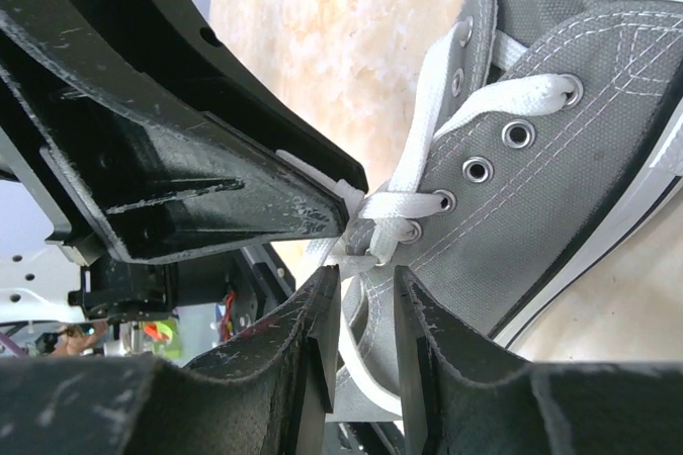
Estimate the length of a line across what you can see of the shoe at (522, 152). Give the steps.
True span: about 8.4 cm
Edge pixels: (429, 51), (612, 249)
Span in the image = sqrt((612 - 429)^2 + (249 - 51)^2) = 270 px
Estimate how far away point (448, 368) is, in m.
0.065
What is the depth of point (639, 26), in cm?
10.3
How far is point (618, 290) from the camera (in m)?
0.147
